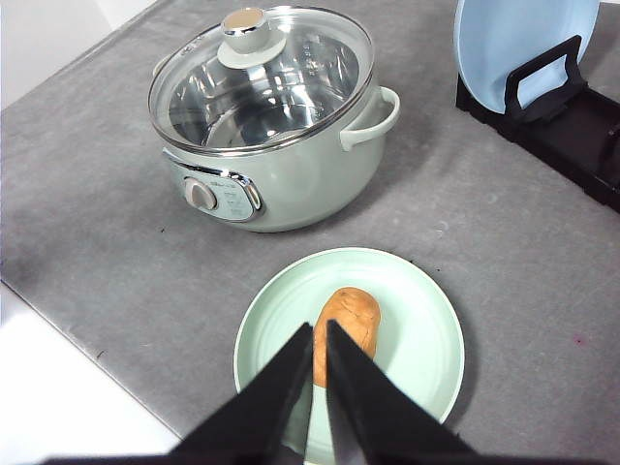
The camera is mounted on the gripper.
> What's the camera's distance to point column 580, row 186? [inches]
18.1
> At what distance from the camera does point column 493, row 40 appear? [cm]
49.3
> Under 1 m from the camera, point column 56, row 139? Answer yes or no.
yes
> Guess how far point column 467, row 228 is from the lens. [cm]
45.7
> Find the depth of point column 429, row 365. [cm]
37.3
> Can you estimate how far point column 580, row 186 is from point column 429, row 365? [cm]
25.6
